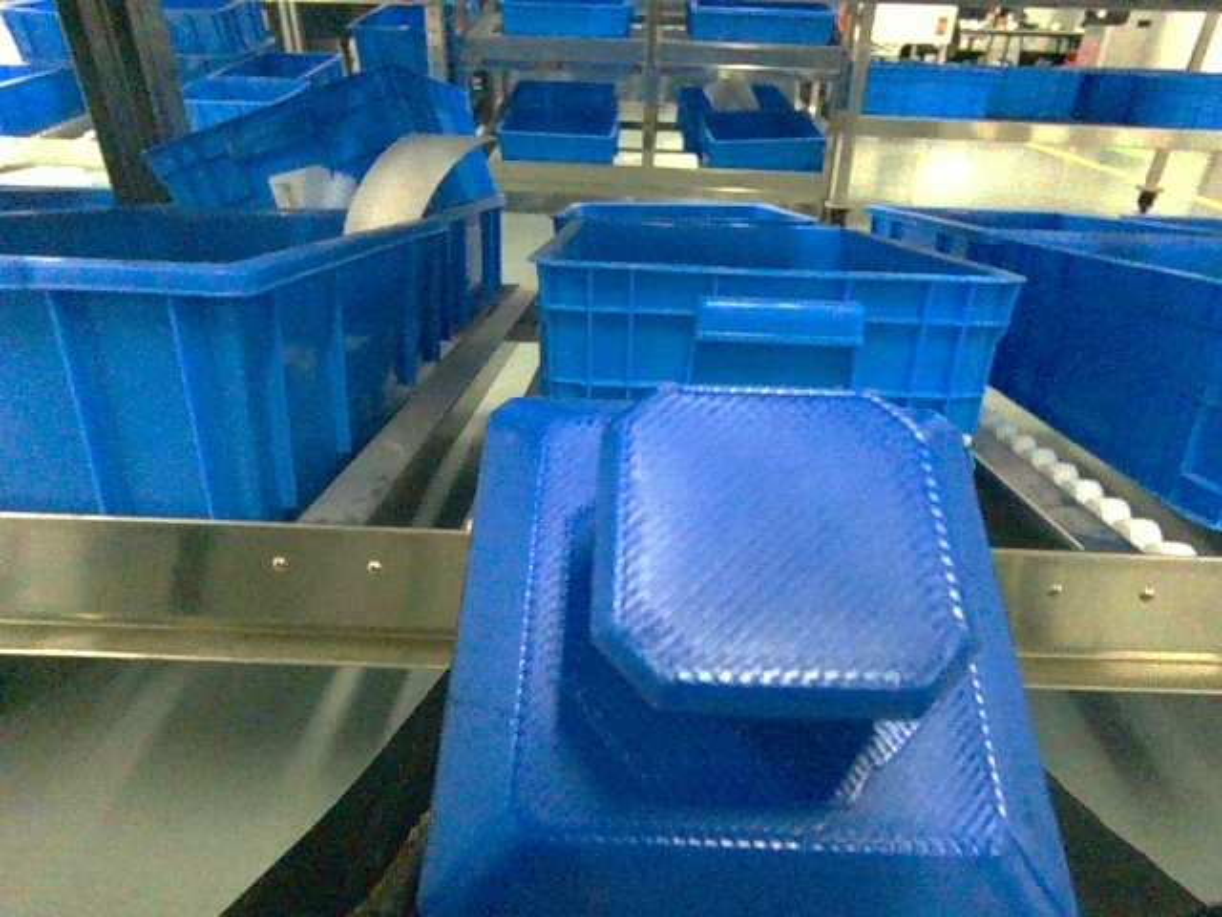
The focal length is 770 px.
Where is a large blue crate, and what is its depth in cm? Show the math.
Pixel: (646, 304)
Opposite edges: (541, 298), (1000, 337)
Apparent size = sqrt((1000 - 541)**2 + (337 - 298)**2) = 461 px
Actual size ~ 30.8 cm
Depth = focal length * actual size / apparent size = 770 * 30.8 / 461 = 51.4 cm
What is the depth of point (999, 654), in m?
0.067
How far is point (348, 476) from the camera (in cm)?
51.9
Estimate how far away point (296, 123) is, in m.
0.844
